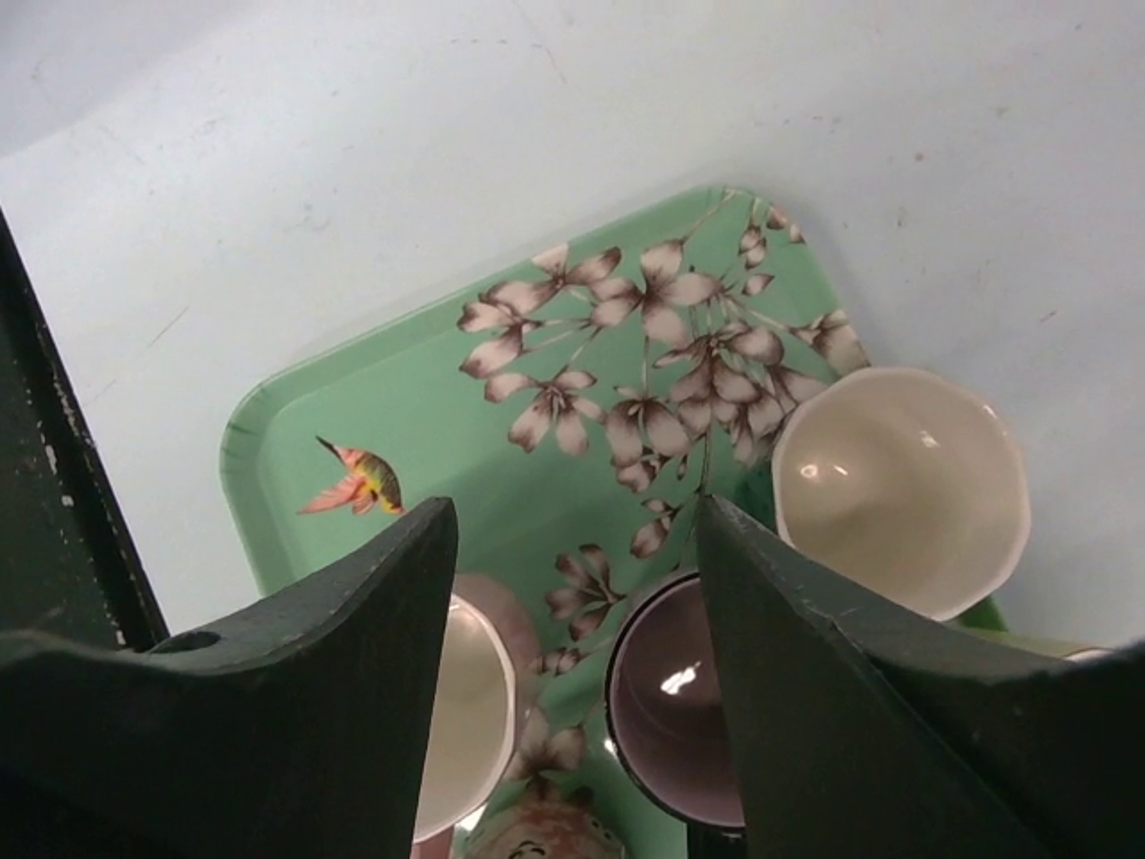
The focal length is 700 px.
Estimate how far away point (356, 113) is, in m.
0.383
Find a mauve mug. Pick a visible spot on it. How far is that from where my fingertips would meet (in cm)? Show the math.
Where the fingertips would meet: pixel (574, 512), depth: about 14.9 cm
Mauve mug: pixel (673, 707), depth: about 30.6 cm
Forward = object depth - fingertip depth = 30.6 - 14.9 = 15.7 cm
Right of the fingertips: about 4.2 cm
Down from the fingertips: about 10.3 cm
Straight-line distance = sqrt(forward^2 + right^2 + down^2) = sqrt(15.7^2 + 4.2^2 + 10.3^2) = 19.2 cm
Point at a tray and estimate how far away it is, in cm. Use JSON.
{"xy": [618, 376], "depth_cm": 35.0}
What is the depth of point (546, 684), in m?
0.328
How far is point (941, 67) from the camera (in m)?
0.370
